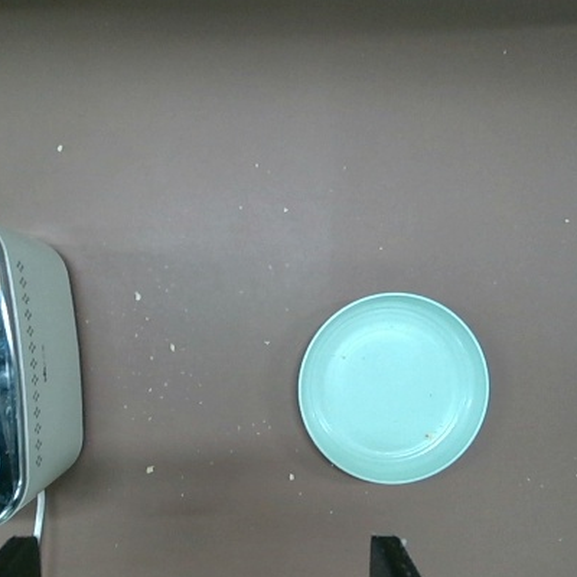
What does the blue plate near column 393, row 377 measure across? Approx. 8 inches.
